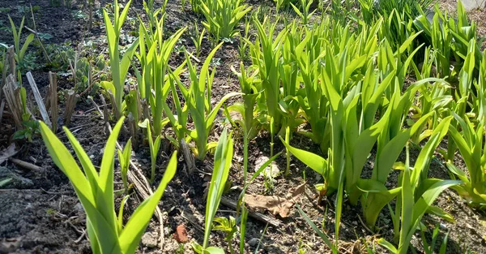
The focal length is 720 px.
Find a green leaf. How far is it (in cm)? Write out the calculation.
Position in the image: (308, 158)
Opposite edges: (279, 137), (325, 169)
Span in pixels = √((325 - 279)² + (169 - 137)²) = 56 px
Actual span ≈ 8.7 cm
Distance from the camera = focal length · actual span / span in pixels = 720 · 8.7 / 56 = 111.9 cm
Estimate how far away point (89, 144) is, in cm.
124.8
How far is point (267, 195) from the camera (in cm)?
120.4
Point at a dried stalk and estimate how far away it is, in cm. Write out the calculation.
Position in the image: (53, 99)
Opposite edges: (51, 71), (54, 132)
Span in pixels = √((54 - 51)² + (132 - 71)²) = 61 px
Actual span ≈ 10.2 cm
Distance from the camera = focal length · actual span / span in pixels = 720 · 10.2 / 61 = 120.4 cm
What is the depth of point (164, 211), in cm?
112.3
